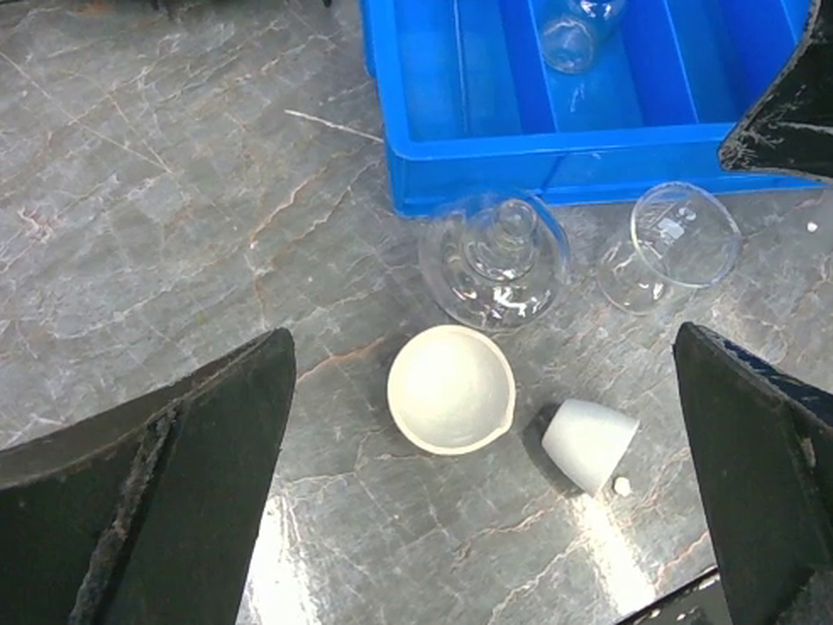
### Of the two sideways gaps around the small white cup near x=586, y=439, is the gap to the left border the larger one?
yes

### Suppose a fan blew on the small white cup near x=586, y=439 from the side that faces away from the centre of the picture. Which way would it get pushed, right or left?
left

